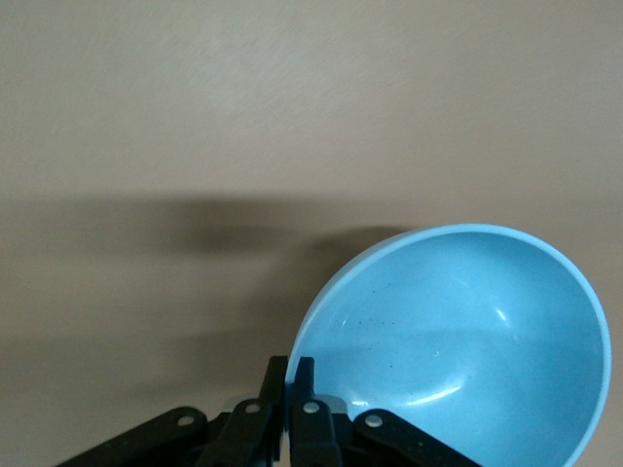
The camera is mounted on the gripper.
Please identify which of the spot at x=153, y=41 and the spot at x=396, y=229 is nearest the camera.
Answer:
The spot at x=153, y=41.
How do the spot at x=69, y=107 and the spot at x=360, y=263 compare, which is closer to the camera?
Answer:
The spot at x=360, y=263.
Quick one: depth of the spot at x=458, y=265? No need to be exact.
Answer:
16 centimeters.
